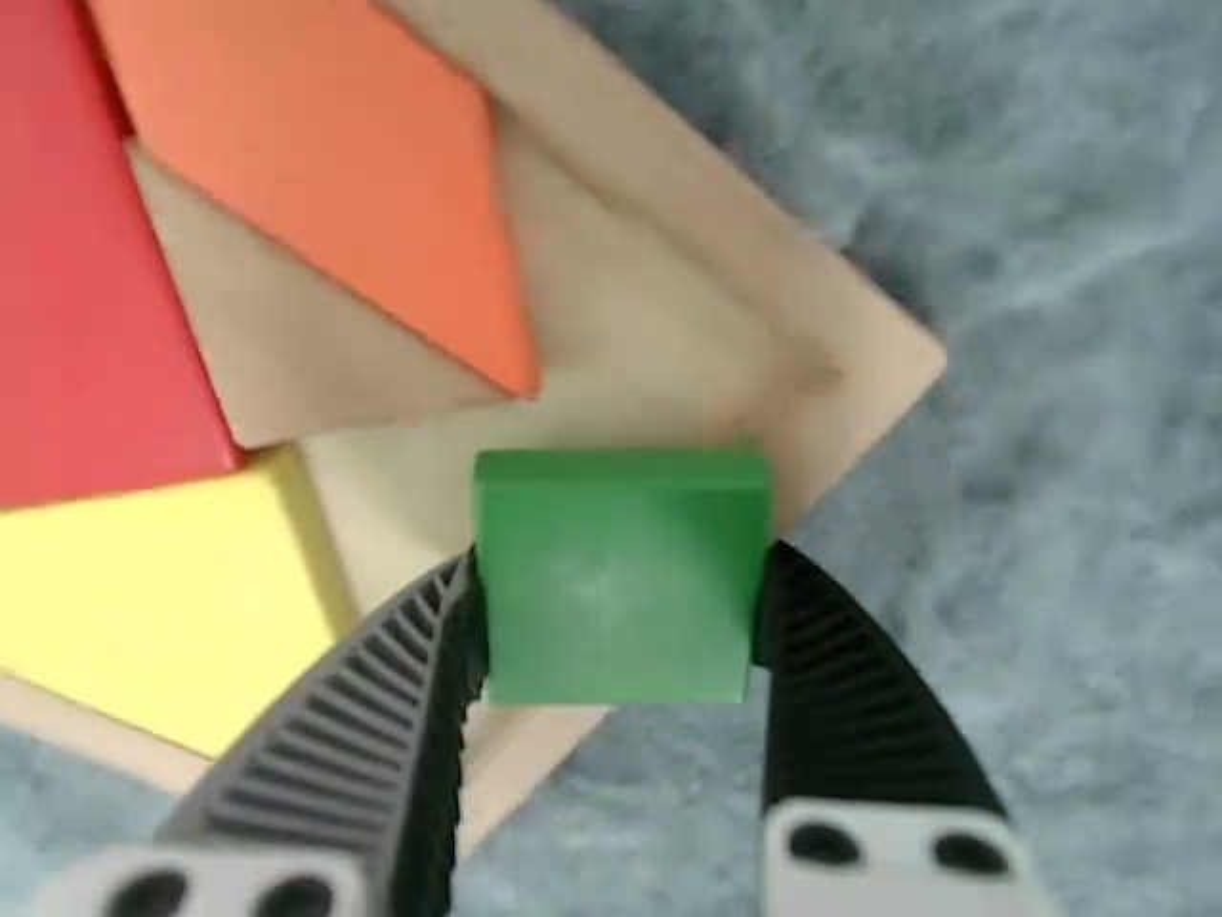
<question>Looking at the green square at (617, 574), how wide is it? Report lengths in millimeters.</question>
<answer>about 37 mm</answer>
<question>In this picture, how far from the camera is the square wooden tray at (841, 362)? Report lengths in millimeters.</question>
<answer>about 111 mm</answer>
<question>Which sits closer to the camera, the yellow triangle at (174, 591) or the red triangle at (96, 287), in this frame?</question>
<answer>the red triangle</answer>
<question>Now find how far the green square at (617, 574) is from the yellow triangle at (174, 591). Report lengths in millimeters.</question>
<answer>about 64 mm</answer>
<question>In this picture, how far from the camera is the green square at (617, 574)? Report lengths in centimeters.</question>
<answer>about 11.3 cm</answer>
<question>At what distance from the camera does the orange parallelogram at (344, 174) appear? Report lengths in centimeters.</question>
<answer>about 9.7 cm</answer>
